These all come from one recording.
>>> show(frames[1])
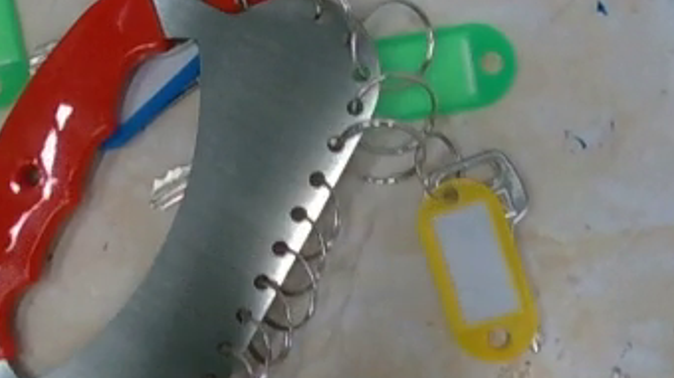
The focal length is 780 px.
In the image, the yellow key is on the right.
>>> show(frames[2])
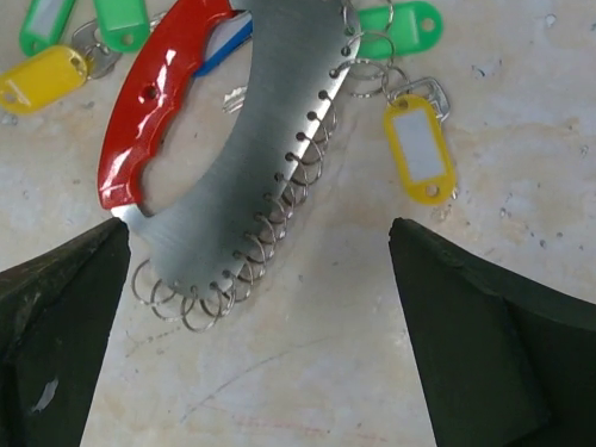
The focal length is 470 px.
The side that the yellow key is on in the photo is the right.
